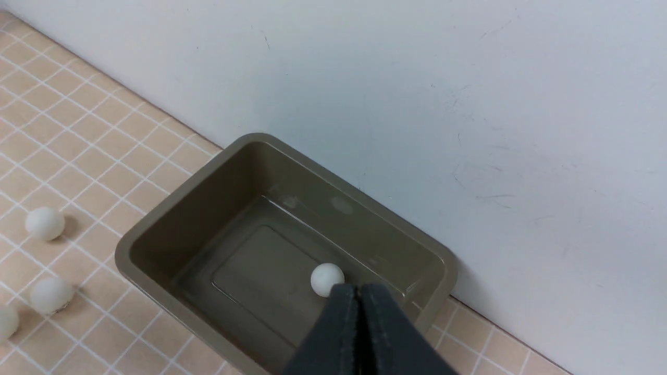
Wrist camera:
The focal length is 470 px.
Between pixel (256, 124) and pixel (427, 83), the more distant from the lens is pixel (256, 124).
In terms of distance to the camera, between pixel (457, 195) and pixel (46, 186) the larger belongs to pixel (46, 186).
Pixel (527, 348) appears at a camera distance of 56.8 cm.
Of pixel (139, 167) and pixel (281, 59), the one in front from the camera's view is pixel (281, 59).
